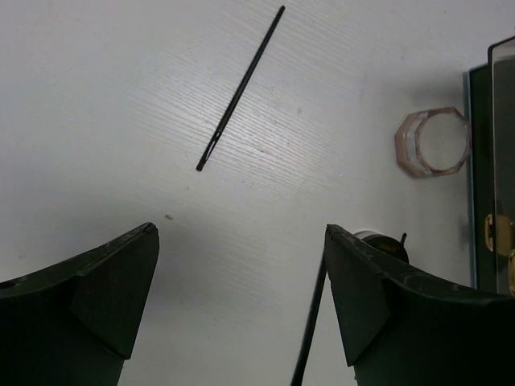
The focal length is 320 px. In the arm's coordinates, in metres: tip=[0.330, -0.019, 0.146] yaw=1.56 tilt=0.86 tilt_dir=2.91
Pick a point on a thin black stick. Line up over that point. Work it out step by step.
Thin black stick: pixel (242, 86)
Spot straight below the gripper: (208, 207)
Gap right in the image ~ 0.029 m
Gap up in the image ~ 0.106 m
Image right, in the arm's axes = (cos(yaw), sin(yaw)) = (cos(1.56), sin(1.56)) = (0.011, 1.000)
Image up, in the arm's axes = (-sin(yaw), cos(yaw)) = (-1.000, 0.011)
Move = gap right * image right + gap up * image up = 0.029 * (0.011, 1.000) + 0.106 * (-1.000, 0.011) = (-0.106, 0.030) m
Target = tip + move = (0.330, -0.019) + (-0.106, 0.030) = (0.224, 0.011) m
Length of the move = sqrt((-0.106)**2 + 0.030**2) = 0.110 m
Lined up before moving (within 0.02 m)? 0.110 >= 0.02, so no
